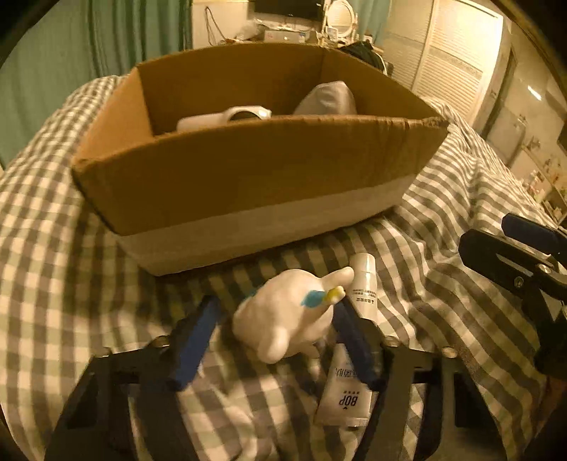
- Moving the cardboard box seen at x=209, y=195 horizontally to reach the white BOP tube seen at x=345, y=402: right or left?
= right
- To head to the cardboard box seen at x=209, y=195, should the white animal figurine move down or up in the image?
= up
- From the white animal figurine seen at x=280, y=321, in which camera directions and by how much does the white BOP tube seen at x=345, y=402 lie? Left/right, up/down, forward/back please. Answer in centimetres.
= right by 3.9, down by 6.1, forward by 1.1
